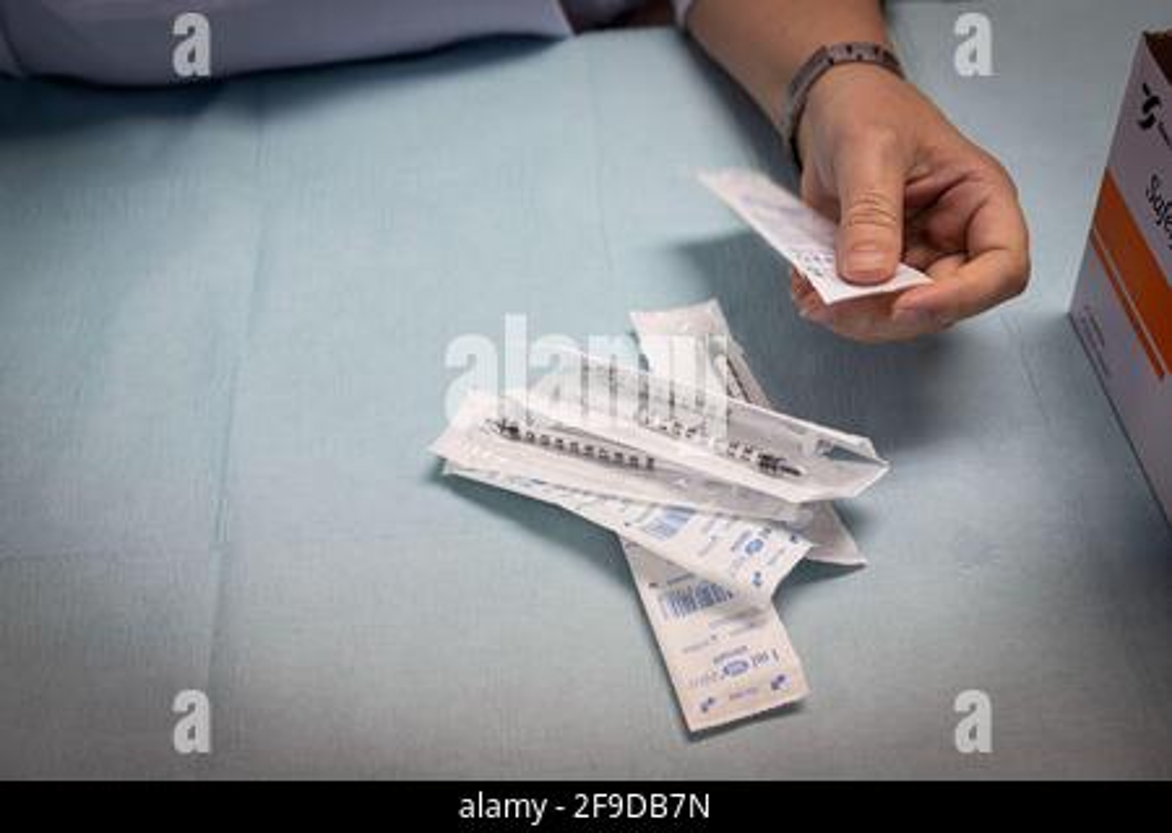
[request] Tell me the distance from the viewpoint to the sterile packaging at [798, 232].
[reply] 70 cm
